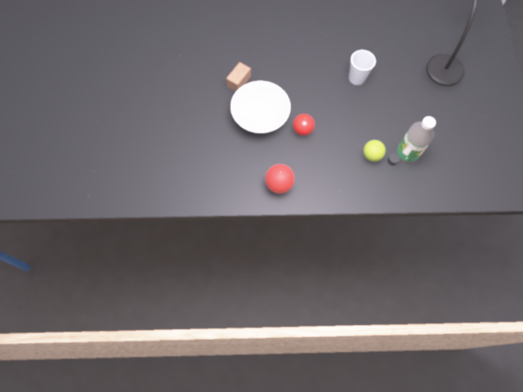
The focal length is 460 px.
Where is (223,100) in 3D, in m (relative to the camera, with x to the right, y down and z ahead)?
(-0.114, -0.285, 1.389)

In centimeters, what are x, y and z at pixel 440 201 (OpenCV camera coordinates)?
(49.4, 1.5, 128.5)

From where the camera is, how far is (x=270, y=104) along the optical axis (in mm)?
1380

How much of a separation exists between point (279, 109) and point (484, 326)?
77.4 centimetres

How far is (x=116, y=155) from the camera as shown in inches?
51.91

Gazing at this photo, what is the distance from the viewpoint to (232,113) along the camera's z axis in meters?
1.312

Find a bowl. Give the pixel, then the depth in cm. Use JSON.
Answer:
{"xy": [260, 107], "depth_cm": 137.8}

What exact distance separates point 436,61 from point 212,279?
1.214 m

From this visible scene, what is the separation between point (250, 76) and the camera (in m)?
1.416

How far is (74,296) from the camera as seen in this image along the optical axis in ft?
6.408

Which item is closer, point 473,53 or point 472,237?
point 473,53

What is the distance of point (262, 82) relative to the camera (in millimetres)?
1354

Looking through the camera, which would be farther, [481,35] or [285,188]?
[481,35]

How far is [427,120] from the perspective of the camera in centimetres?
116.7

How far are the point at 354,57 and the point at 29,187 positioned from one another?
995mm

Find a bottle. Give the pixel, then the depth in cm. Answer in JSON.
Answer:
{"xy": [416, 140], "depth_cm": 120.6}

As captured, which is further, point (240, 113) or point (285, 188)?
point (240, 113)

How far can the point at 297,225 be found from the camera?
2081 millimetres

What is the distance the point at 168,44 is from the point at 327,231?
106.0cm
